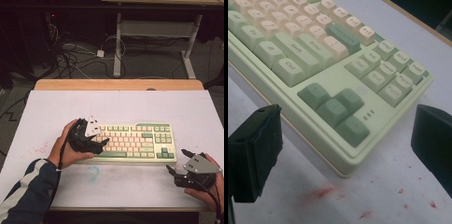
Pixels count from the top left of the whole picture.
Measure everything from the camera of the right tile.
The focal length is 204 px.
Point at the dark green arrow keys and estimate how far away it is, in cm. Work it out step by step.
Position in the image: (334, 107)
Endpoints: (315, 83), (368, 134)
Size in the image = sqrt((368 - 315)^2 + (134 - 83)^2) = 74 px
Physical size: about 5.4 cm
Depth = focal length * physical size / size in the image = 204 * 5.4 / 74 = 14.9 cm
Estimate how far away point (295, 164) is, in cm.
14.0
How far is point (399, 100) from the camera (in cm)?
17.3
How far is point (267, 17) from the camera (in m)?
0.192
